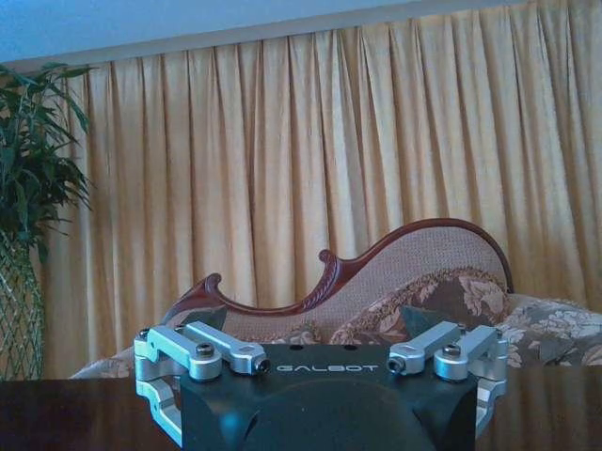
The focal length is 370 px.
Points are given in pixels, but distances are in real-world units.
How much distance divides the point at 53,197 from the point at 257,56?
148.6 centimetres

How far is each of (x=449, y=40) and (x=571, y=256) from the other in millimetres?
1472

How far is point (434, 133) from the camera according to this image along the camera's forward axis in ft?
7.398

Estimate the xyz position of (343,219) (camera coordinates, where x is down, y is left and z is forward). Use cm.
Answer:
(-5.0, -28.5, 223.2)

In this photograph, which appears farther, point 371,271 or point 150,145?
point 150,145

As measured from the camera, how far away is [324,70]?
2.306m

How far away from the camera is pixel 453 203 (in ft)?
7.280

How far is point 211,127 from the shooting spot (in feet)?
7.904

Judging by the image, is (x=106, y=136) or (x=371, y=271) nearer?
(x=371, y=271)

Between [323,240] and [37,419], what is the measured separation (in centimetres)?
186.0

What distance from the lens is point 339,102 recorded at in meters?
2.279

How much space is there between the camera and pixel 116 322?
7.730 feet

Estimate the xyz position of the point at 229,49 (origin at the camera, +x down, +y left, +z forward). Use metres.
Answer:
(-1.168, 0.435, 2.396)

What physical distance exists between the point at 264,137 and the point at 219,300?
3.680ft

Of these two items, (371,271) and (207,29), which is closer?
(371,271)

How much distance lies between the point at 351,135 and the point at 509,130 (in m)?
0.943

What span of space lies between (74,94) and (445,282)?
103.06 inches

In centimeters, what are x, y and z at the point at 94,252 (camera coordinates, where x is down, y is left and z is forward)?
(16.5, 134.7, 244.2)

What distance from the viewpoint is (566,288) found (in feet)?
6.769

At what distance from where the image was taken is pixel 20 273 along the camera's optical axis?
5.939ft

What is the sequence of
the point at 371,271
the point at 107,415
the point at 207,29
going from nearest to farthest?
the point at 107,415, the point at 371,271, the point at 207,29

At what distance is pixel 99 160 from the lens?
2473 millimetres

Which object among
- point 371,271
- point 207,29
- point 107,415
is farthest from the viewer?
point 207,29
